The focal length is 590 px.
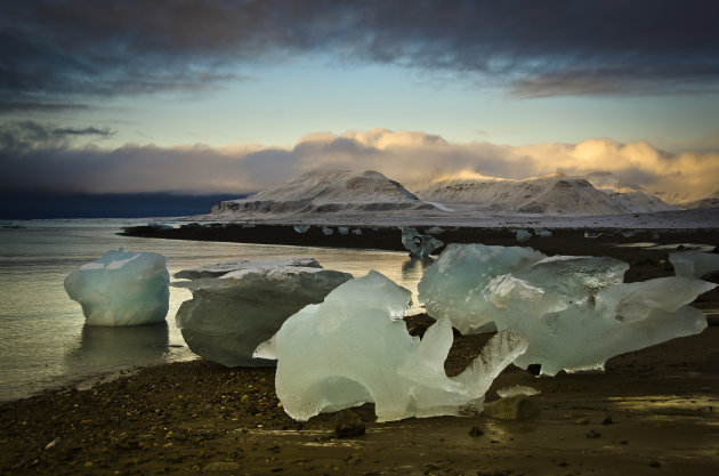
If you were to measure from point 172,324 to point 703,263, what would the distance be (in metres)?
8.71

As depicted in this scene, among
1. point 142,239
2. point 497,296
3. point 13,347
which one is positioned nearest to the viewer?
point 497,296

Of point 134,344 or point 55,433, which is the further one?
point 134,344

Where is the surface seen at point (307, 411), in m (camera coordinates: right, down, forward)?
(-0.37, 1.25, 4.22)

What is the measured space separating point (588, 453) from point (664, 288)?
229 centimetres

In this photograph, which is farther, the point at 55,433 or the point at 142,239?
the point at 142,239

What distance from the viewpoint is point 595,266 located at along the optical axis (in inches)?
246

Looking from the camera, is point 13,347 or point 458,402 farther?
point 13,347

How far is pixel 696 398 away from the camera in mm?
3920

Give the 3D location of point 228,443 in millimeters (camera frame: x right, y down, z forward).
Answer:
(-870, 1367, 3908)

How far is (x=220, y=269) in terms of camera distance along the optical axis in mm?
8125

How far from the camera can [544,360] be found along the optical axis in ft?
16.9

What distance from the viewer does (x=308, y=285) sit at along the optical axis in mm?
6930

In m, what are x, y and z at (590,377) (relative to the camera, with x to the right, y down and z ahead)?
(1.96, 1.18, 4.97)

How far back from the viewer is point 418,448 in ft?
11.0

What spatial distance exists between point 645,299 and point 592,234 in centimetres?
3555

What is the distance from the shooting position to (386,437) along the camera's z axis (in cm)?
363

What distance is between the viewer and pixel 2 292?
1386 centimetres

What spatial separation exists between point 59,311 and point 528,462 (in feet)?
34.4

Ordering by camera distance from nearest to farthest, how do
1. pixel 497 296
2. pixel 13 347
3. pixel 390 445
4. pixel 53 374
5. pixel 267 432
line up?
pixel 390 445, pixel 267 432, pixel 497 296, pixel 53 374, pixel 13 347

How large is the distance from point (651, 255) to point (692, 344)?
1536 cm

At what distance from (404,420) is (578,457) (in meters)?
1.33

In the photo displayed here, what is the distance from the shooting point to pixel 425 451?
326cm
